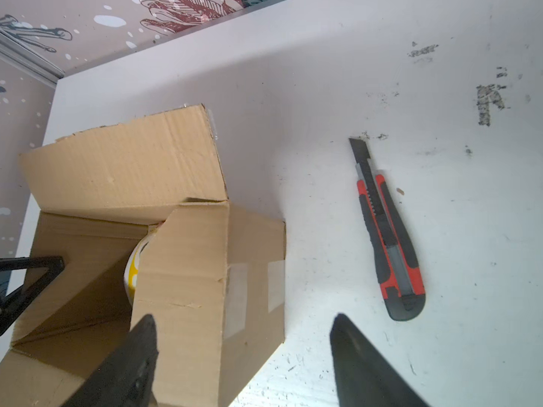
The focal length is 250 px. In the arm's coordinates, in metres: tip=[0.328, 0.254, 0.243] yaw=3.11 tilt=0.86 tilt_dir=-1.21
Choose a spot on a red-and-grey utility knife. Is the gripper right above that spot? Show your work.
Red-and-grey utility knife: at (395, 256)
Spot straight below the gripper: (322, 286)
Gap right in the image ≈ 0.078 m
Gap up in the image ≈ 0.029 m
Image right, in the arm's axes = (cos(yaw), sin(yaw)) = (cos(3.11), sin(3.11)) = (-1.000, 0.032)
Image up, in the arm's axes = (-sin(yaw), cos(yaw)) = (-0.032, -1.000)
Move = gap right × image right + gap up × image up = 0.078 × (-1.000, 0.032) + 0.029 × (-0.032, -1.000) = (-0.079, -0.027) m
Target = tip + move = (0.328, 0.254) + (-0.079, -0.027) = (0.249, 0.227) m
Distance to move = √((-0.079)² + (-0.027)²) = 0.083 m
Lined up (within 0.02 m)? 0.083 ≥ 0.02, so no
